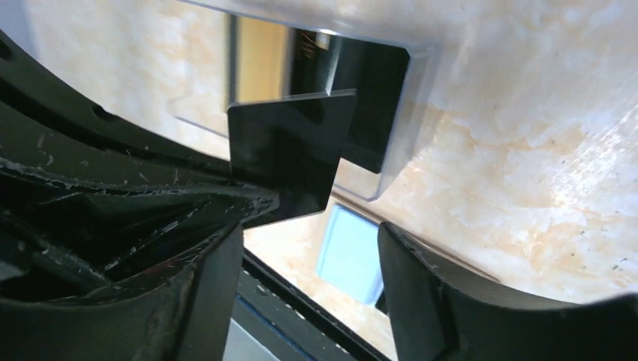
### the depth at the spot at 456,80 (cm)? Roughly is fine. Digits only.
21

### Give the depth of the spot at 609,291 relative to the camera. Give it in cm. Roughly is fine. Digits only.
21

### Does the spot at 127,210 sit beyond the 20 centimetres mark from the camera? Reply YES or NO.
NO

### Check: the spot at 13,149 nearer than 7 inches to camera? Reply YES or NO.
YES

